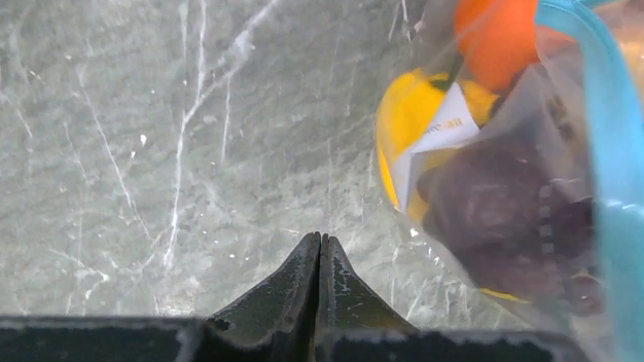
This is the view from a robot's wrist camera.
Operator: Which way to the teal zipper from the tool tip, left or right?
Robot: right
